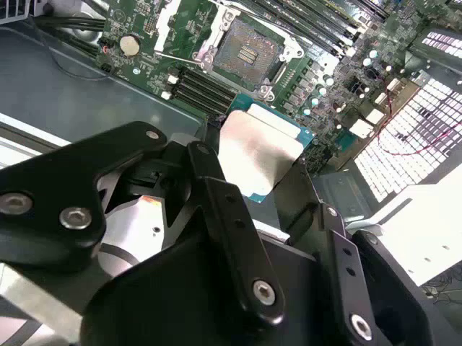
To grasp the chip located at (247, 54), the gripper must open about 5.3 cm.
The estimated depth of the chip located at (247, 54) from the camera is 27.0 cm.
